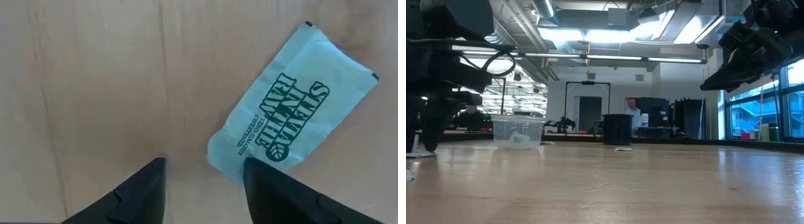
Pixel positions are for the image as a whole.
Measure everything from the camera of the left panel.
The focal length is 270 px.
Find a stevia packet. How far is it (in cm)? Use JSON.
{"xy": [291, 111], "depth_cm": 9.7}
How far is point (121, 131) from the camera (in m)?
0.101
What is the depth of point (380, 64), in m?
0.092
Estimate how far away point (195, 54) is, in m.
0.092
